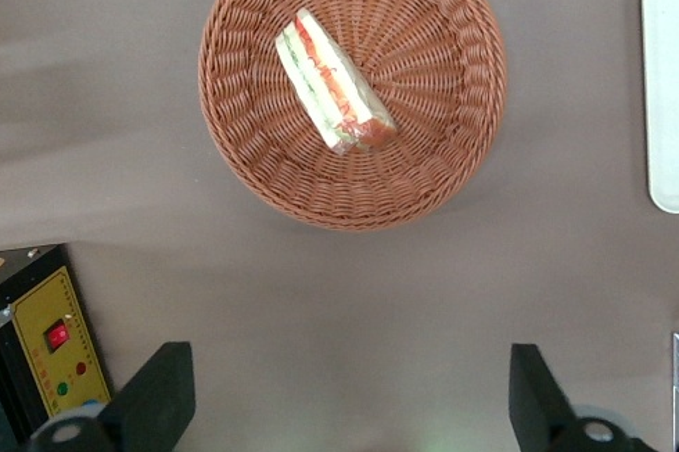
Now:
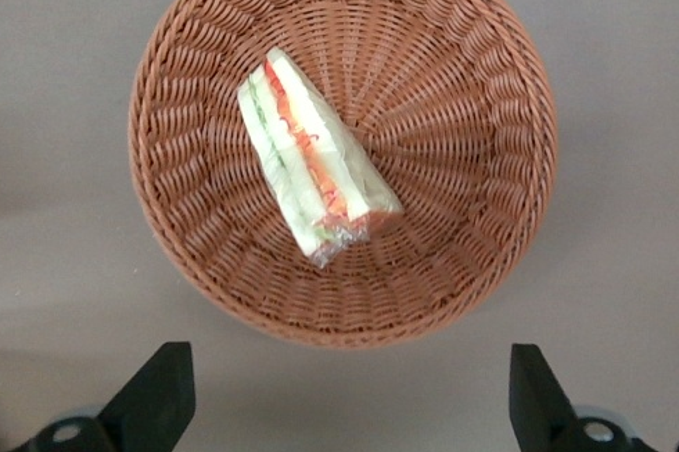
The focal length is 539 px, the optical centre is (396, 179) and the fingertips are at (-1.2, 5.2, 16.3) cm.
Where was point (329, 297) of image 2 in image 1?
[343, 195]
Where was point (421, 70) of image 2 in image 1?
[409, 24]
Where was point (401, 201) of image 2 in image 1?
[395, 122]
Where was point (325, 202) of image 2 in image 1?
[342, 112]
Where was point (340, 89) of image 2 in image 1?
[349, 39]
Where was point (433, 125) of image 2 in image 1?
[418, 65]
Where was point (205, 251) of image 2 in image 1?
[252, 159]
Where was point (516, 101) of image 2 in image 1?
[477, 46]
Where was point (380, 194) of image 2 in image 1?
[380, 112]
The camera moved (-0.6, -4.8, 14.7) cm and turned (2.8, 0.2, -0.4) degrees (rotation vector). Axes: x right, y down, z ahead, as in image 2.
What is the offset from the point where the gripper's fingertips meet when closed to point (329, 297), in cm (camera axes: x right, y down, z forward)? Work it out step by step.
Match in image 1: (343, 195)
Lens distortion: small
Without the rotation = (343, 195) rotated by (-2.8, -0.2, 0.4) degrees = (341, 221)
Disparity in y = 221 − 297 = -76 px
Pixels from centre = 221 − 179 = 42 px
Depth = (focal length × move down − pixels from centre × move ahead) ÷ disparity = (539 × (-4.8) − 42 × 14.7) ÷ (-76) = (-2587.2 − 617.4) ÷ (-76) = -3204.6 ÷ (-76) = 42.2 cm
Right of the camera = (x − centre x) × depth ÷ focal length = (329 − 396) × 42.2 ÷ 539 = -5.2 cm
Down from the camera = (y − centre y) × depth ÷ focal length = (297 − 179) × 42.2 ÷ 539 = 9.2 cm
From the fingertips = (right, down, depth) − fingertips = (-5.2, 9.2, 42.2) − (-1.2, 5.2, 16.3) = (-4.0, 4.0, 25.9) cm
Would the fingertips close on that exact spot? no
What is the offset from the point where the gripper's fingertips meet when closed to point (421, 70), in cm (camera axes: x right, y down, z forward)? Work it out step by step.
Match in image 1: (409, 24)
Lens distortion: small
Without the rotation = (409, 24) rotated by (-2.8, -0.2, 0.4) degrees = (408, 52)
Disparity in y = 52 − 70 = -18 px
Pixels from centre = 52 − 179 = -127 px
Depth = (focal length × move down − pixels from centre × move ahead) ÷ disparity = (539 × (-4.8) − (-127) × 14.7) ÷ (-18) = (-2587.2 − (-1866.9)) ÷ (-18) = -720.3 ÷ (-18) = 40.0 cm
Right of the camera = (x − centre x) × depth ÷ focal length = (421 − 396) × 40.0 ÷ 539 = 1.9 cm
Down from the camera = (y − centre y) × depth ÷ focal length = (70 − 179) × 40.0 ÷ 539 = -8.1 cm
From the fingertips = (right, down, depth) − fingertips = (1.9, -8.1, 40.0) − (-1.2, 5.2, 16.3) = (3.1, -13.3, 23.7) cm
Would the fingertips close on that exact spot? no
